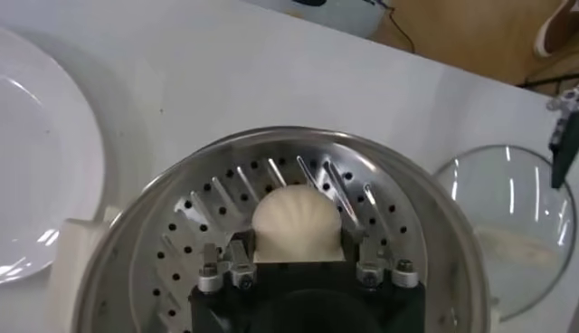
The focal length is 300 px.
**Relative to point [336, 200], how far back does point [44, 109] sit?
[a] 2.0 inches [b] 3.5 inches**
b

**Judging by depth only, is the pleated baozi at pixel [298, 217] nearer to the viewer than point [331, 316]?
[a] Yes [b] No**
b

**Depth estimate for point [179, 70], please.
[a] 23.5 inches [b] 15.3 inches**
b

**How far off is point [324, 101] from whoever took this picture?
[a] 28.4 inches [b] 16.5 inches**
b

**In terms of distance from the camera, does point [414, 48] exceed point [31, 166]?
[a] Yes [b] No**
a

